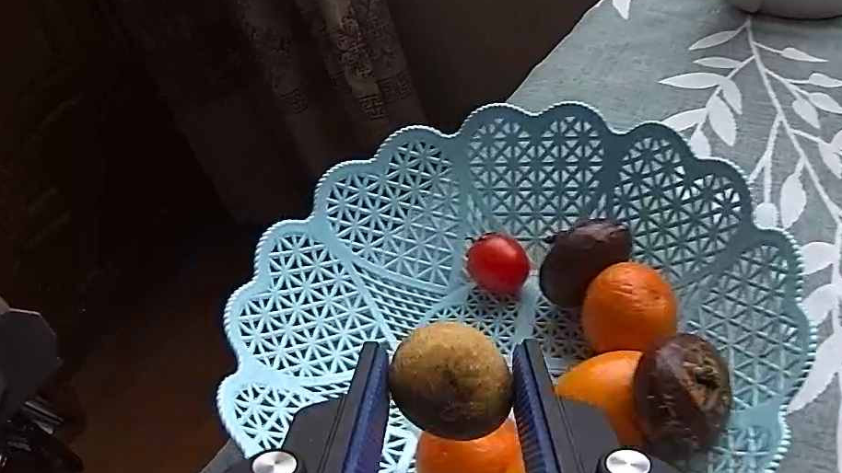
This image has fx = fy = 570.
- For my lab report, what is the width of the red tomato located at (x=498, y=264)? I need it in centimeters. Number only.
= 2.8
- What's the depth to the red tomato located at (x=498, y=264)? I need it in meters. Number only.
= 0.245
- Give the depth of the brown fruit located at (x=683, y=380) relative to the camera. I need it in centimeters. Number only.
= 15.3
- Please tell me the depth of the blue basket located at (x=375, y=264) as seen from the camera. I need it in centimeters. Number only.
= 26.4
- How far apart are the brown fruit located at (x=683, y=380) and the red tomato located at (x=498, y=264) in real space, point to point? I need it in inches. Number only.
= 4.2
